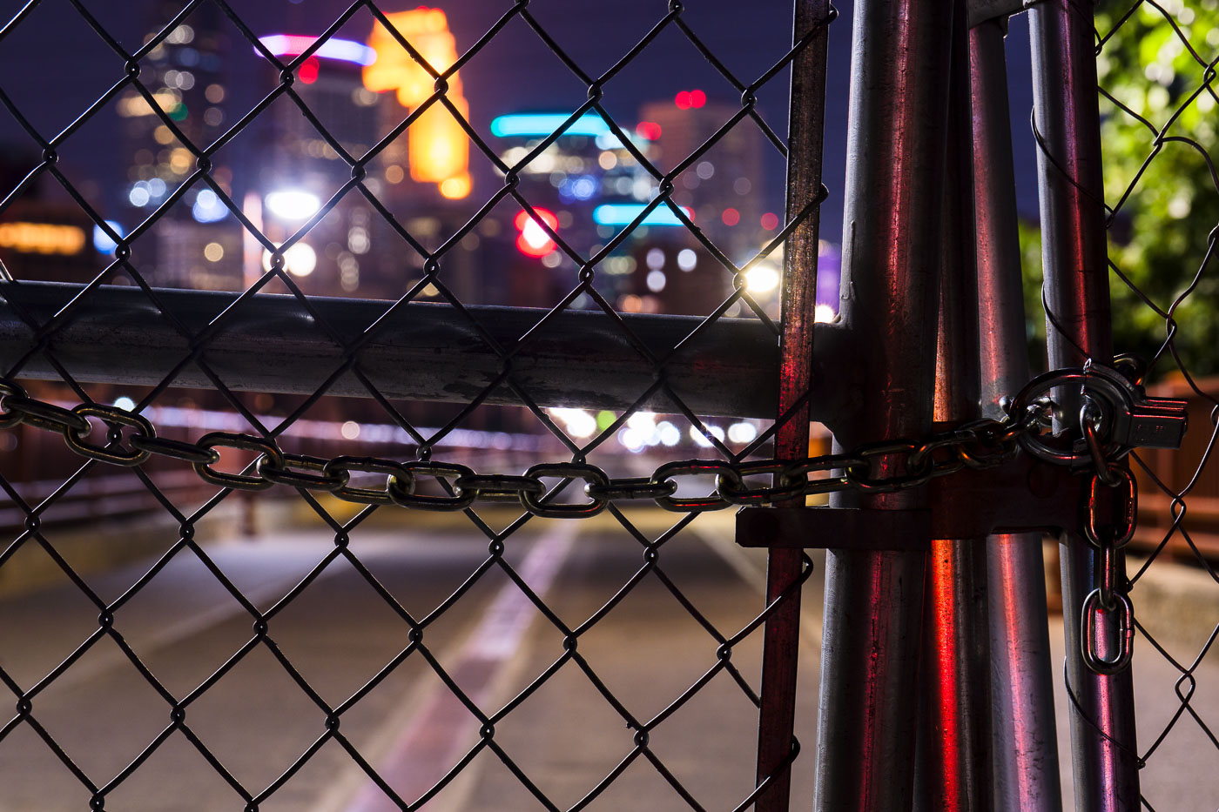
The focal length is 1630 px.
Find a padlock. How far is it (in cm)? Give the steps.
Position in the image: (1134, 412)
Opposite edges: (1084, 380), (1180, 441)
Size in pixels = sqrt((1180 - 1084)**2 + (441 - 380)**2) = 114 px
Actual size ~ 5.2 cm
Distance from the camera = focal length * actual size / size in pixels = 1630 * 5.2 / 114 = 74.4 cm
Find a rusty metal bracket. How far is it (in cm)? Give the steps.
Position in the image: (946, 517)
Opposite edges: (737, 539), (1085, 490)
Size in pixels = sqrt((1085 - 737)**2 + (539 - 490)**2) = 351 px
Actual size ~ 16.5 cm
Distance from the camera = focal length * actual size / size in pixels = 1630 * 16.5 / 351 = 76.6 cm
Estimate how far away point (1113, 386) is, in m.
0.74
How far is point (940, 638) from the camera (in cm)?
78.4
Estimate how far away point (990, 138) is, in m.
0.83
